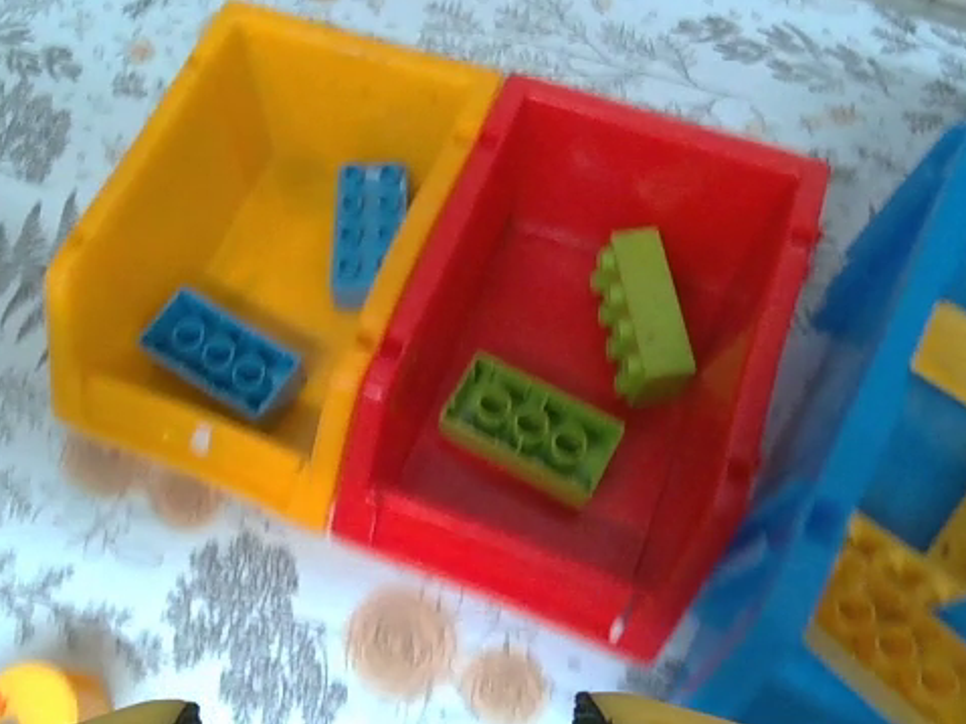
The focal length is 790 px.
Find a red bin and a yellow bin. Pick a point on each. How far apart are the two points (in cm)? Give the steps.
Red bin: at (496, 534), depth: about 26.5 cm
Yellow bin: at (243, 170), depth: about 35.4 cm
Difference in the image plane: about 18.2 cm
Depth difference = 35.4 - 26.5 = 8.9 cm
Straight-line distance = sqrt(difference in the image plane^2 + depth difference^2) = sqrt(18.2^2 + 8.9^2) = 20.3 cm
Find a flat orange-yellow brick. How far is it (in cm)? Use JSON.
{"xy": [896, 636], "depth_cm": 26.5}
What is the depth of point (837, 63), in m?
0.384
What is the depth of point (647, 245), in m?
0.314
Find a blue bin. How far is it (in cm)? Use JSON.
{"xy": [779, 595], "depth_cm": 19.3}
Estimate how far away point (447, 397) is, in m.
0.330
